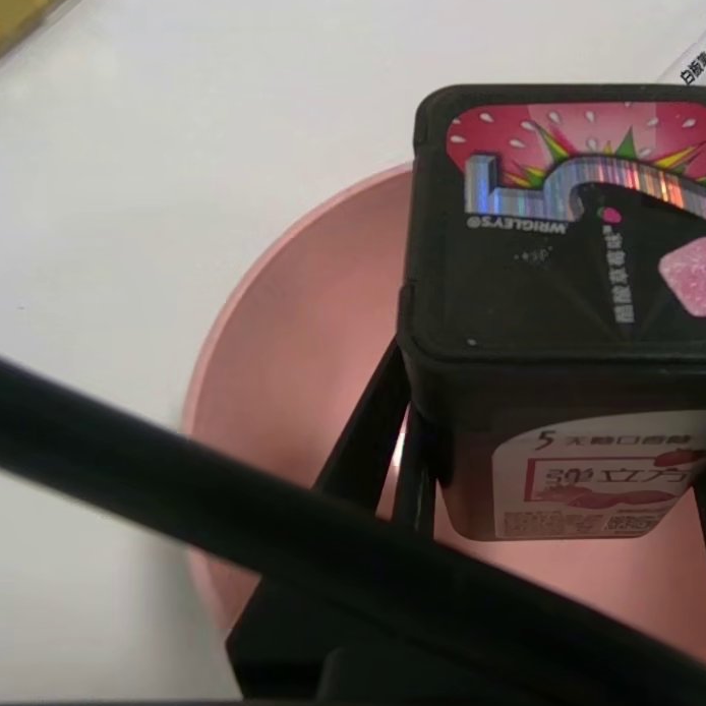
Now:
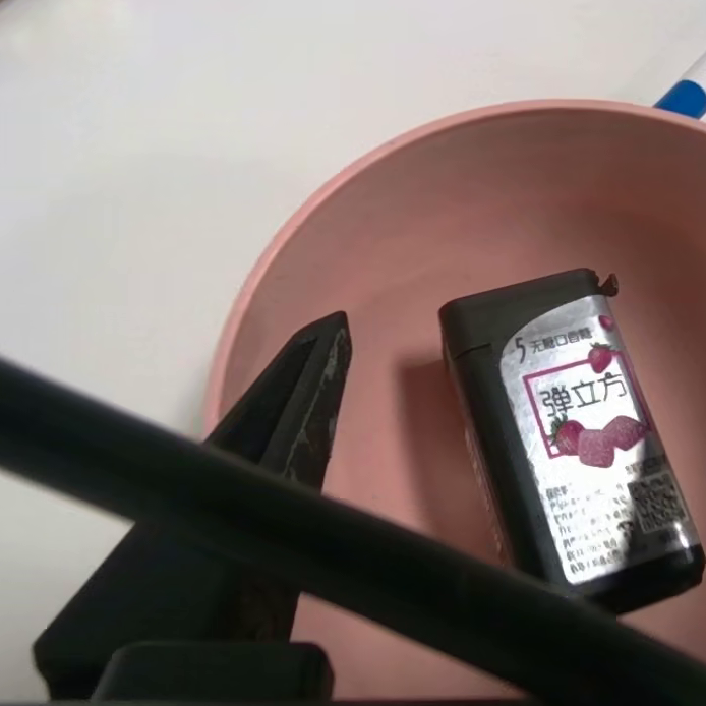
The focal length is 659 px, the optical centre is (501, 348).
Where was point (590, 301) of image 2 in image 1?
moved
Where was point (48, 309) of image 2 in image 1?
[47, 340]
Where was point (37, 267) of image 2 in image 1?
[36, 301]
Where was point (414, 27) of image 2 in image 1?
[382, 70]
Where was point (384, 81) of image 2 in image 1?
[354, 121]
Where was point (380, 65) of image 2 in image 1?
[351, 106]
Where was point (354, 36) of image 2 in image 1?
[326, 79]
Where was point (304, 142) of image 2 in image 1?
[281, 179]
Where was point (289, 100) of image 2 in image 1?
[267, 140]
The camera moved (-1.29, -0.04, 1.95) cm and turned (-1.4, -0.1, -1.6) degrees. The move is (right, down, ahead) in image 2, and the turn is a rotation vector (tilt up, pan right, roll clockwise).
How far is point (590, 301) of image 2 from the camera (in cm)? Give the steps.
In image 1: it moved, so can't triangulate
Depth by eye ≈ 15.9 cm
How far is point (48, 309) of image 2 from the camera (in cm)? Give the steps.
In image 1: (47, 340)
Lens distortion: small
With the camera's turn undone = (47, 340) rotated by (1.4, 0.1, 1.6) degrees = (49, 311)
Parallax in y = 311 − 309 = 2 px, too small to triangulate
Depth by eye ≈ 21.6 cm
